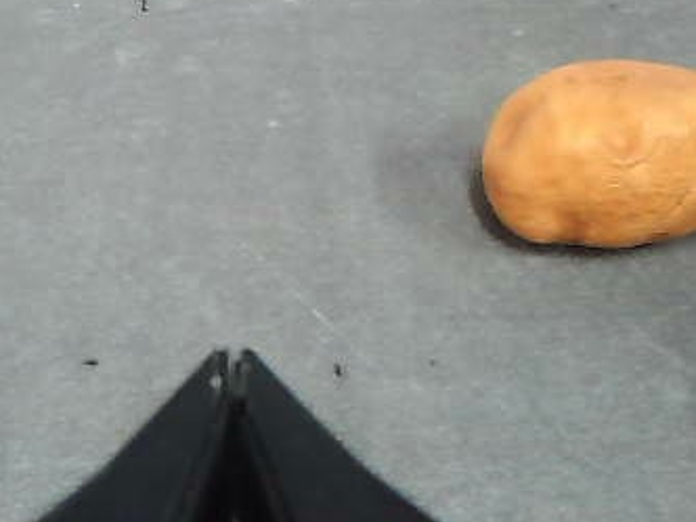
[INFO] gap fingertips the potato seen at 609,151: 196 mm
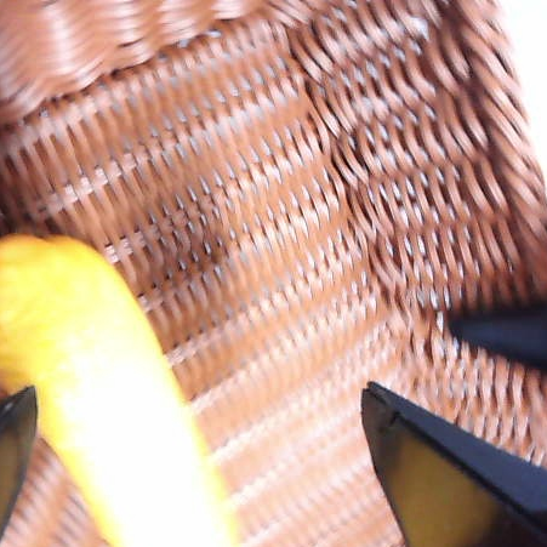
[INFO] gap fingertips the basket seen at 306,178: 109 mm
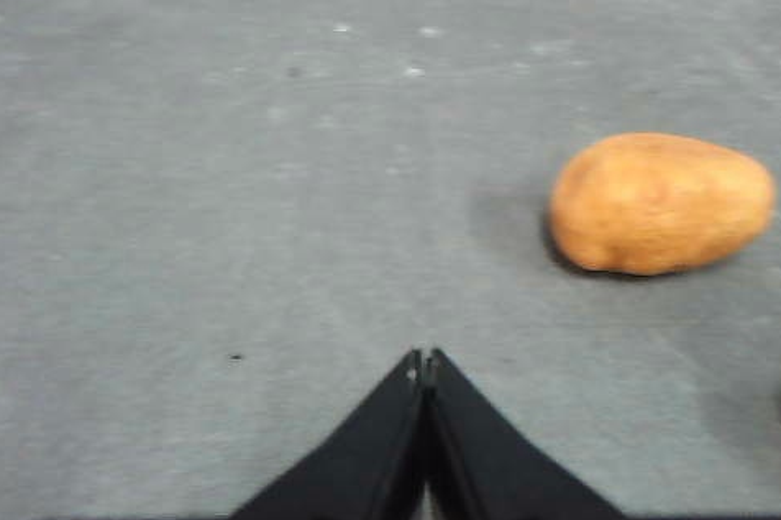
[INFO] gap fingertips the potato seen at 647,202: 189 mm
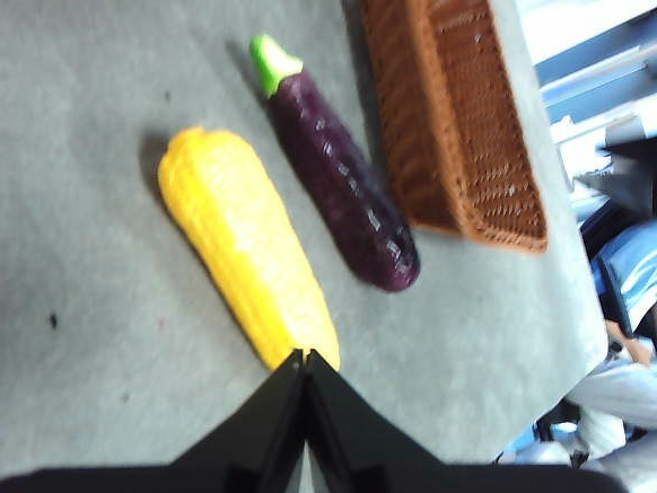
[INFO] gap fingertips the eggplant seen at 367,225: 182 mm
